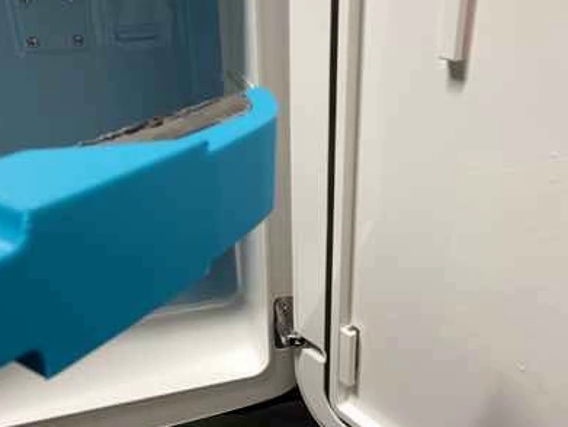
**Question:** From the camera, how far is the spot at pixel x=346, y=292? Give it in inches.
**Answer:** 12.3

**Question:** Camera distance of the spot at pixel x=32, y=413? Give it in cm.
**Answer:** 35.4

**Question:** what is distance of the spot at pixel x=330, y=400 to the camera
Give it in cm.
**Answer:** 34.5

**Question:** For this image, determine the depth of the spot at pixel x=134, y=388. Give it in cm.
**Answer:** 36.9

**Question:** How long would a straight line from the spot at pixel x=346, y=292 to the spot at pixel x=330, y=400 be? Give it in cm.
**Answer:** 7.1

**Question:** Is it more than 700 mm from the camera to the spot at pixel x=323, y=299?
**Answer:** No.

